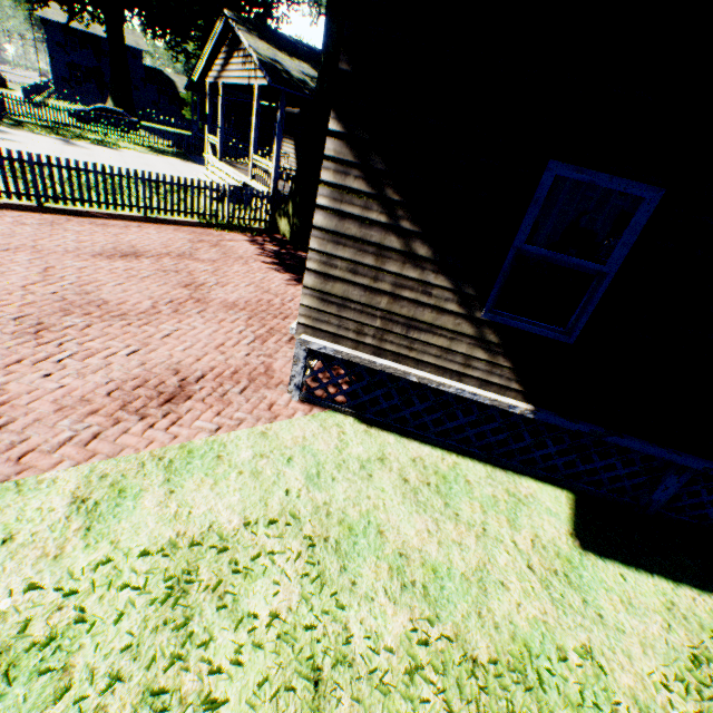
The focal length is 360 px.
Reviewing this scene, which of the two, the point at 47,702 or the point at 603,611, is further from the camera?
the point at 603,611

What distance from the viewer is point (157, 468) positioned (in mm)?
3668

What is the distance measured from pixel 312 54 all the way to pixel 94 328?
53.1ft

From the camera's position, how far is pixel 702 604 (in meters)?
3.79

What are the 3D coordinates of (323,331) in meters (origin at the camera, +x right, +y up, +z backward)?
(-0.42, 0.32, -4.51)

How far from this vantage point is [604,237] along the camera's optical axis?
12.0 metres

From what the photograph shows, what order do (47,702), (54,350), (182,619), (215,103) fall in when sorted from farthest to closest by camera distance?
(215,103), (54,350), (182,619), (47,702)

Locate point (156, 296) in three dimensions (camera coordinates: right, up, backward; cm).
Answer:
(-381, 114, -680)

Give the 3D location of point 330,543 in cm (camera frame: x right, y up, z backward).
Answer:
(-25, -179, -343)

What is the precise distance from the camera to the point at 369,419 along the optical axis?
16.6 feet

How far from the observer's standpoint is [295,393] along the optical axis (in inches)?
199

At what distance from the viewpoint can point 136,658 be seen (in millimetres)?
2404

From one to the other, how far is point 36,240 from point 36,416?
20.0 feet

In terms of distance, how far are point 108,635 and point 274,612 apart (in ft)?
3.69

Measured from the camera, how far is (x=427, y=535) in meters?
3.74

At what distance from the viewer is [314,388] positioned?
16.5ft

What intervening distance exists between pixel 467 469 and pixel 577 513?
56.3 inches

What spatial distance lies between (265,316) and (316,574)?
5.04 meters

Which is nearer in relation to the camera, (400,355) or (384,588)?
(384,588)

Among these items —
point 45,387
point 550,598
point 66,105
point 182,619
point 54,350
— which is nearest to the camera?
point 182,619

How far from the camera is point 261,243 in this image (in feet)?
37.7

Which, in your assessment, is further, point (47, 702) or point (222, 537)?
point (222, 537)

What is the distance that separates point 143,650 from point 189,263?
26.0 ft
